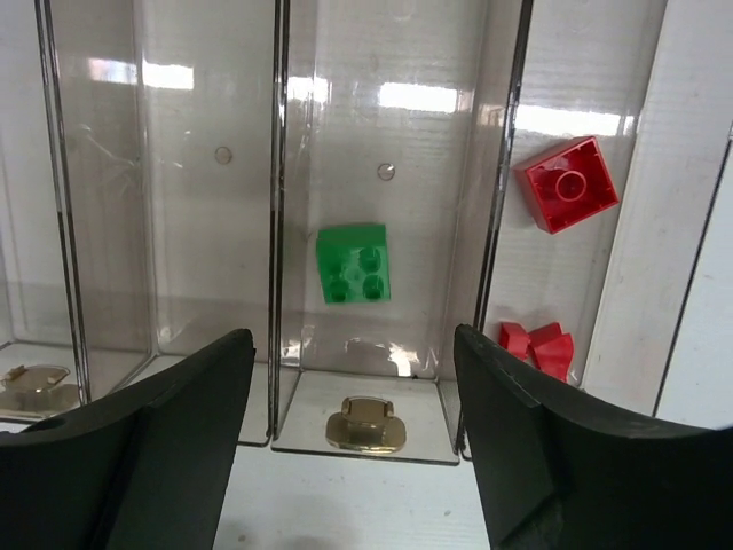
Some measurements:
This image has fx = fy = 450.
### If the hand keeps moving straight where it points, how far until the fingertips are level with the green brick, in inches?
approximately 2.3 inches

